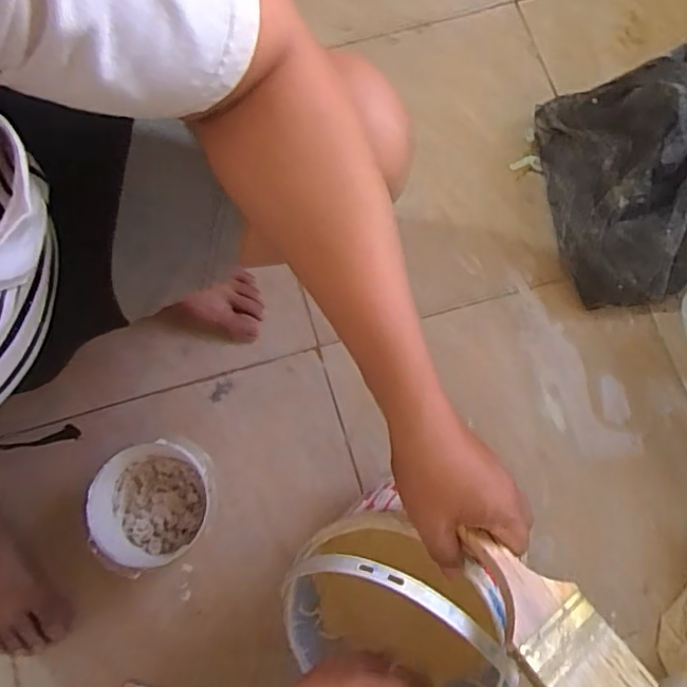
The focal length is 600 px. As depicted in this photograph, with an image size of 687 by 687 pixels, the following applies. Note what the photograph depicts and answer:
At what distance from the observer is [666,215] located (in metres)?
0.609

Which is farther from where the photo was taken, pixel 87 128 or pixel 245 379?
pixel 245 379

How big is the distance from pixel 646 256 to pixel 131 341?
591 millimetres

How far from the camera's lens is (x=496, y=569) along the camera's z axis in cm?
39.0

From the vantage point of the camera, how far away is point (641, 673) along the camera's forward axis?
14.77 inches

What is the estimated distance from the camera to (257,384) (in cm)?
71.5

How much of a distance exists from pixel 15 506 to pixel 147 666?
232mm

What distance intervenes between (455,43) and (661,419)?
1.864ft

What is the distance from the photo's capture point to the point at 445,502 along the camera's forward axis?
1.215 feet

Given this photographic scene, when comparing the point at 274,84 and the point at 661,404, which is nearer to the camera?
the point at 274,84

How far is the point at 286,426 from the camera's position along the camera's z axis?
0.694 m

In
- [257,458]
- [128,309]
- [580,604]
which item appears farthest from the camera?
[257,458]

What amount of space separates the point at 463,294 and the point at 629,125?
254mm

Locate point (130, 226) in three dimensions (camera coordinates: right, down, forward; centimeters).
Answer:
(-15.4, -8.4, 43.2)

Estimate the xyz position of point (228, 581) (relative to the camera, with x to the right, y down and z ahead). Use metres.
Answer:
(-0.127, 0.263, 0.662)

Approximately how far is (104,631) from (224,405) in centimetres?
28.5

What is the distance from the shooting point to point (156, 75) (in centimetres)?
26.1

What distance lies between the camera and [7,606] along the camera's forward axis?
0.656 meters

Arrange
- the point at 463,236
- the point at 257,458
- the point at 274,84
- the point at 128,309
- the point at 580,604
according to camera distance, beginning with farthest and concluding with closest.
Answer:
the point at 463,236 > the point at 257,458 > the point at 128,309 > the point at 580,604 > the point at 274,84

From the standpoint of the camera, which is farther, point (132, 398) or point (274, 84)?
point (132, 398)

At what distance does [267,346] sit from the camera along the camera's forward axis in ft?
2.380

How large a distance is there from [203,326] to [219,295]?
46mm

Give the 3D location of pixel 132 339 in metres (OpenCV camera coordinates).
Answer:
(-0.256, -0.004, 0.727)
